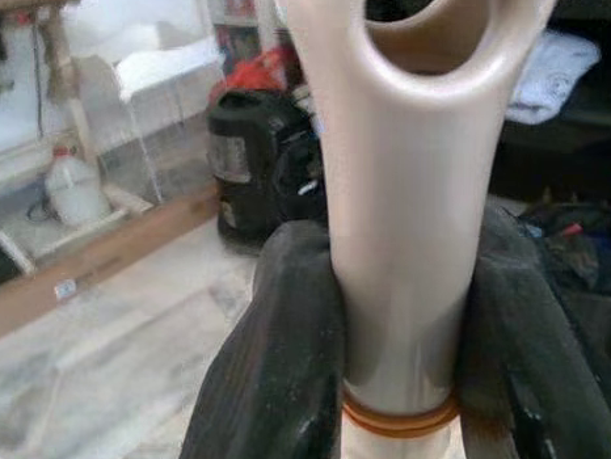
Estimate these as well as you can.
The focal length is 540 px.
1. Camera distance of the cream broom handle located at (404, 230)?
about 0.07 metres
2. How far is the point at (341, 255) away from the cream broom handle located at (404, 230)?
about 0.01 metres
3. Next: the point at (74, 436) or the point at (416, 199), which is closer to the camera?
the point at (416, 199)
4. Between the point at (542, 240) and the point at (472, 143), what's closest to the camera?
the point at (472, 143)
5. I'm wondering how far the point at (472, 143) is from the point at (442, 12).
about 0.02 metres
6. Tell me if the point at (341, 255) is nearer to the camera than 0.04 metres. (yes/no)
no
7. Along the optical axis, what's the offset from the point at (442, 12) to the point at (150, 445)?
about 0.94 metres
